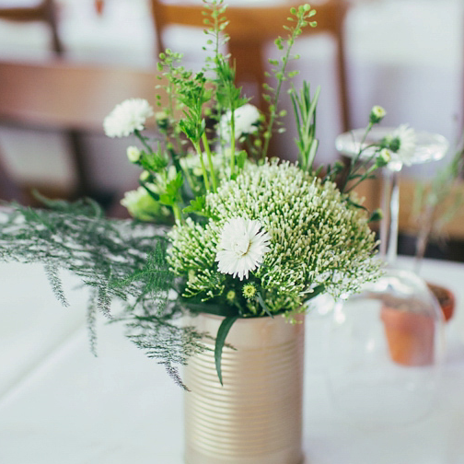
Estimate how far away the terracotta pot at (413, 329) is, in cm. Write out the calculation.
Opposite edges: (427, 282), (426, 365)
Physical size ≈ 8.6 cm
Size in the image = √((427 − 426)² + (365 − 282)²) = 83 px
Focal length ≈ 890 px
Depth = focal length × physical size / size in the image = 890 × 8.6 / 83 = 92.2 cm
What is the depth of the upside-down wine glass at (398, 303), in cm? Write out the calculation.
Opposite edges: (387, 127), (383, 423)
Physical size ≈ 30.6 cm
Size in the image = √((387 − 383)² + (423 − 127)²) = 296 px
Depth = focal length × physical size / size in the image = 890 × 30.6 / 296 = 92.0 cm
